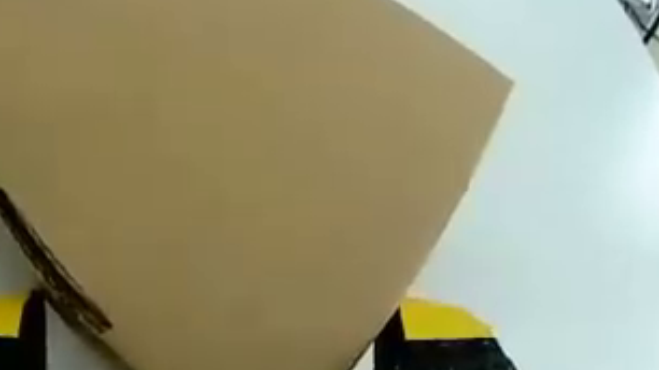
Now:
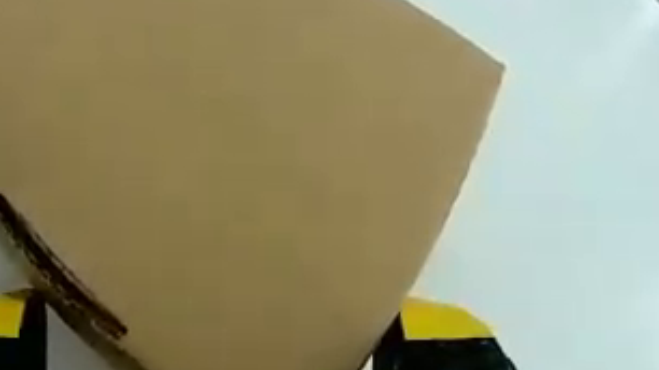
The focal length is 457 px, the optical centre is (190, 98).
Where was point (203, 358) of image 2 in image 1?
moved
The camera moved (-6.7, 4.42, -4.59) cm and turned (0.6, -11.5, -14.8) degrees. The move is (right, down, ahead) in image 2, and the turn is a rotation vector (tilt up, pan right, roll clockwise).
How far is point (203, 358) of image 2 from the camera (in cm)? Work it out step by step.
Match in image 1: it moved, so can't triangulate
Depth by eye ≈ 8.0 cm
